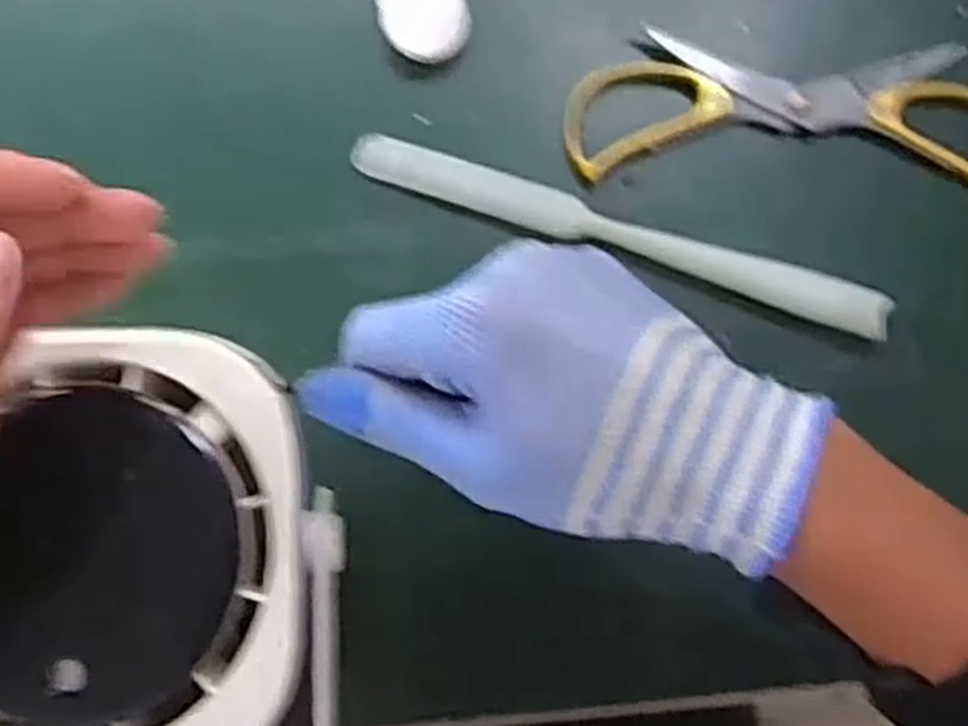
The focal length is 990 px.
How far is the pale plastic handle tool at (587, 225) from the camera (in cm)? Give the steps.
Edge pixels: (353, 146), (886, 321)
Actual size across the view ≈ 24.8 cm
Apparent size = √((886 − 353)² + (321 − 146)²) = 561 px
Depth = focal length × actual size ÷ apparent size = 990 × 24.8 ÷ 561 = 43.8 cm
